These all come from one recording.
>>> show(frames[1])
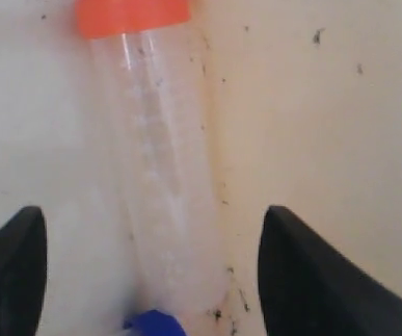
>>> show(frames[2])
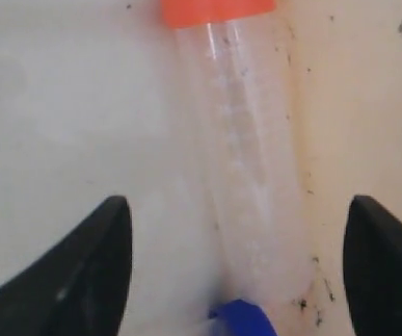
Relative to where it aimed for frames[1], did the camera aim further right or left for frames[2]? Left.
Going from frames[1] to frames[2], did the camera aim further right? No.
